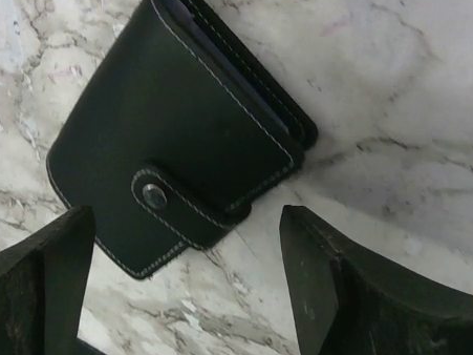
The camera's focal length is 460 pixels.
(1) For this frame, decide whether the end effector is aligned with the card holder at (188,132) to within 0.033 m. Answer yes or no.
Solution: yes
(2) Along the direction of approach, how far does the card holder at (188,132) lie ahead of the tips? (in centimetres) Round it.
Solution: I'd say 2 cm.
